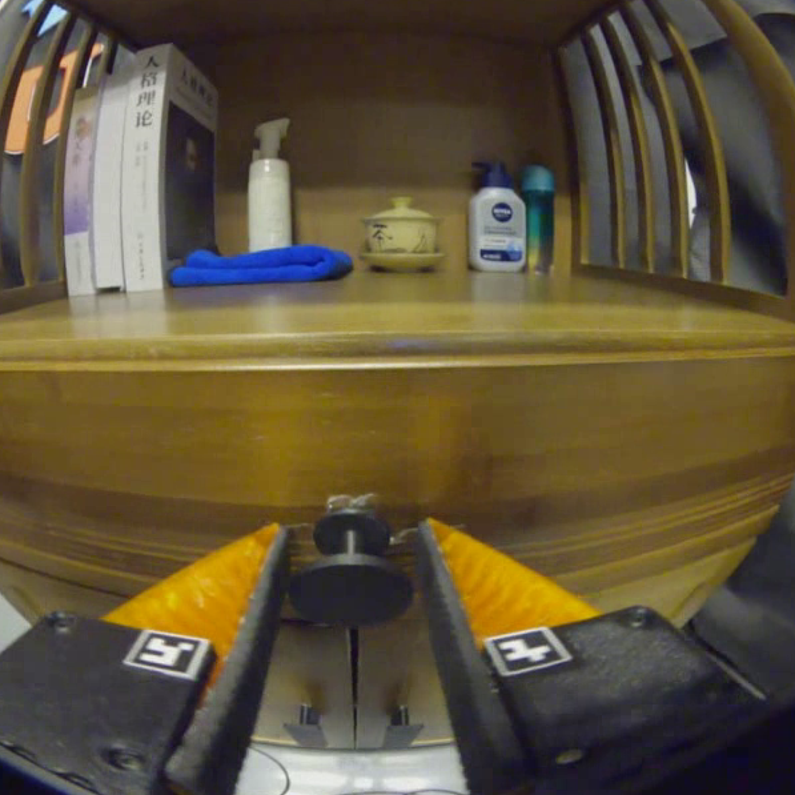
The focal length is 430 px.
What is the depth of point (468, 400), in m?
0.13
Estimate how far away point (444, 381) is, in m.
0.12
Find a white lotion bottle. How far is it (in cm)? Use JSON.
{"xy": [497, 223], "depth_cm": 41.5}
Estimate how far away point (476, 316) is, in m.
0.16
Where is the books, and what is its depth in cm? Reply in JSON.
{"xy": [144, 173], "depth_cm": 29.0}
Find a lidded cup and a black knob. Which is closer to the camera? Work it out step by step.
Lidded cup: pixel (404, 232), depth ~ 38.2 cm
Black knob: pixel (350, 587), depth ~ 11.3 cm
Depths: 11.3 < 38.2
Closer to the camera: black knob
